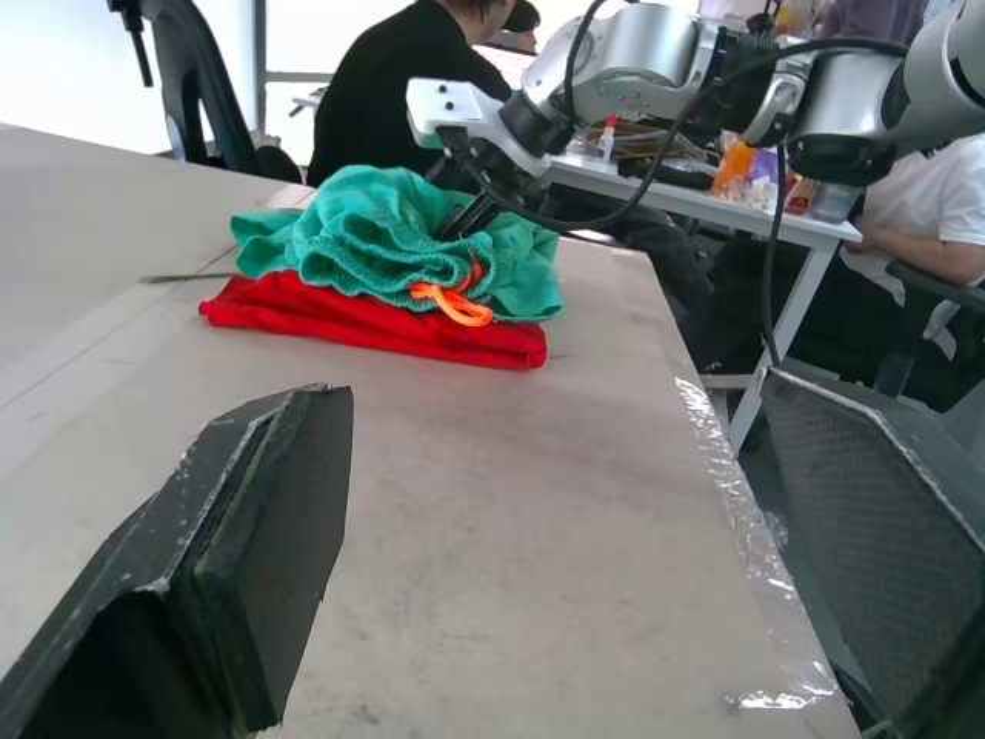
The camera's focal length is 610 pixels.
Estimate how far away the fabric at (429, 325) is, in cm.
41.1
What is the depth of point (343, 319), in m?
0.392
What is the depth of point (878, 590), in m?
0.070
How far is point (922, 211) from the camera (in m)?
1.361
